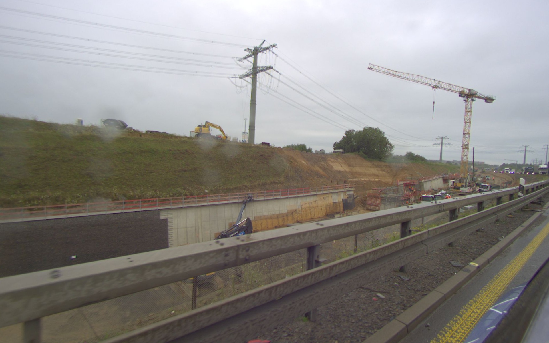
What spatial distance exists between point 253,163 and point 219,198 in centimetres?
1764

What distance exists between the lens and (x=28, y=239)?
94.4ft

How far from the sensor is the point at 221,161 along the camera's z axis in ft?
179

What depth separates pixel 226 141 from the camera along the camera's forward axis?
66121 mm

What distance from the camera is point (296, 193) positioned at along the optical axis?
53.0 meters

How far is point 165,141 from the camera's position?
52722 millimetres

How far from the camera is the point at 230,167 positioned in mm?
54281

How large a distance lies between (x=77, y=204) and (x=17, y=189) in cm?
807

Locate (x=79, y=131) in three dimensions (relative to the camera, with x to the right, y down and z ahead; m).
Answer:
(-32.65, -6.06, 48.43)

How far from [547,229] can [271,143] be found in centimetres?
6407

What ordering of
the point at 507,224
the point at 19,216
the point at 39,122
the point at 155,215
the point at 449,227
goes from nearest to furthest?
the point at 507,224
the point at 449,227
the point at 19,216
the point at 155,215
the point at 39,122

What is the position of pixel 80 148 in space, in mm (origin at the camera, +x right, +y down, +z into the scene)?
(-28245, -2827, 42099)

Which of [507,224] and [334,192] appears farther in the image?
[334,192]

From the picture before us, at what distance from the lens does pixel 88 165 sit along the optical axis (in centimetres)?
3983

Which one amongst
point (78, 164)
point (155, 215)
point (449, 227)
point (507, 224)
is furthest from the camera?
point (78, 164)

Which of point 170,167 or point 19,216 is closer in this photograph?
point 19,216

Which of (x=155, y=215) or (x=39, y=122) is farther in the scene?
(x=39, y=122)

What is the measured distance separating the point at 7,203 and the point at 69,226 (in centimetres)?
689

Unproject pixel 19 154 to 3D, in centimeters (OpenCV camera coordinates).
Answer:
(-3281, -178, 3703)

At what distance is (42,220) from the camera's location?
97.4 feet

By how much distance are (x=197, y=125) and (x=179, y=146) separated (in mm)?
12193

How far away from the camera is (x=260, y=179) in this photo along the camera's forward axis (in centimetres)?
5452

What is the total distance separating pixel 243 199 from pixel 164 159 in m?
15.2
